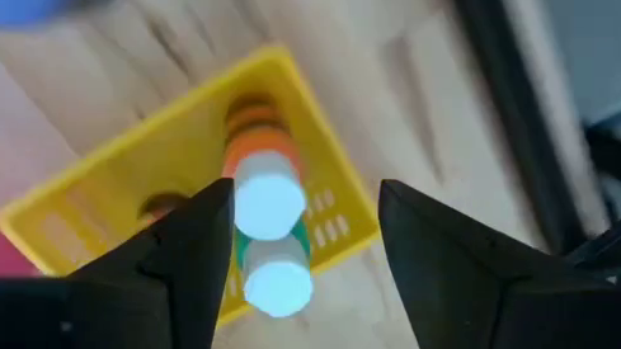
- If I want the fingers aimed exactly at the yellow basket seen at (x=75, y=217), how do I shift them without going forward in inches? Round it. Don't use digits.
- Five inches left, three inches down
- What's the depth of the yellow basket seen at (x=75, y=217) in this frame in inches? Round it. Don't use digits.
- Nine inches
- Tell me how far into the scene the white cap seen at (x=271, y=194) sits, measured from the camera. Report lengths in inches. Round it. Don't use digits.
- Six inches
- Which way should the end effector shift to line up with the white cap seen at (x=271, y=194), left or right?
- Left
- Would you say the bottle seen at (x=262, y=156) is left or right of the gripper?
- Left
